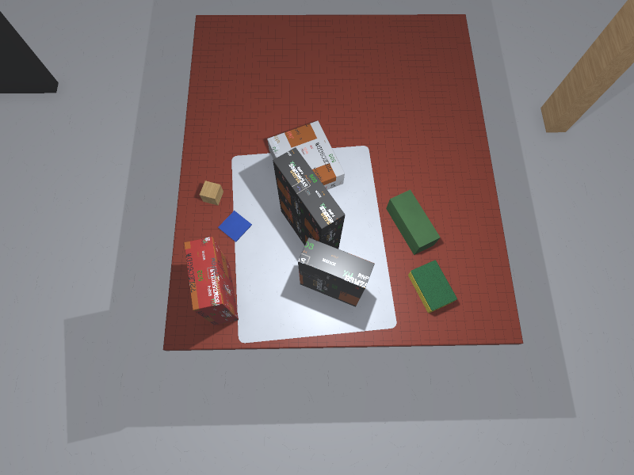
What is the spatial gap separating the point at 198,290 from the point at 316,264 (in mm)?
250

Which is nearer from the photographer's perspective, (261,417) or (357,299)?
(357,299)

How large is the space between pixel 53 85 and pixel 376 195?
1702 millimetres

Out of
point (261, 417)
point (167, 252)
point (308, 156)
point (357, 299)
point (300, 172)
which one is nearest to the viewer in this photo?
point (300, 172)

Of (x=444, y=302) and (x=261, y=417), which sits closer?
(x=444, y=302)

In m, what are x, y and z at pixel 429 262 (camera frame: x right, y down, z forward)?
(0.287, 0.063, 1.102)

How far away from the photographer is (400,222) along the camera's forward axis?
3.724 ft

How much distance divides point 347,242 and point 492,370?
896 mm

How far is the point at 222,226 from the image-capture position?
116.4 cm

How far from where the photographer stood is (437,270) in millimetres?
1095

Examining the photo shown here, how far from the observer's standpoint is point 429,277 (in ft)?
3.572

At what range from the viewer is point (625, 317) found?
1.711 meters

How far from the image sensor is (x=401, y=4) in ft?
7.369

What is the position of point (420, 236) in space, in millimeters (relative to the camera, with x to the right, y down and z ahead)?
(262, -3, 1100)

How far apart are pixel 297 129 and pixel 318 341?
57.6cm

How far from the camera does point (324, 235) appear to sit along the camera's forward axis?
0.922m

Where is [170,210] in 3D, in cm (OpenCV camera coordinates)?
(-62.0, -11.6, 183.9)

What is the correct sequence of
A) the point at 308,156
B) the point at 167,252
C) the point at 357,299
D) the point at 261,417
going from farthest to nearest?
the point at 167,252, the point at 261,417, the point at 308,156, the point at 357,299

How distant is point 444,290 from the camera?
1078 mm

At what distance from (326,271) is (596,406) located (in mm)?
1339

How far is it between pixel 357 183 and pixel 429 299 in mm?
377

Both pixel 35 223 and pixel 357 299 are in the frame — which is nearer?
pixel 357 299

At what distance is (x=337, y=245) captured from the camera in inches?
41.44
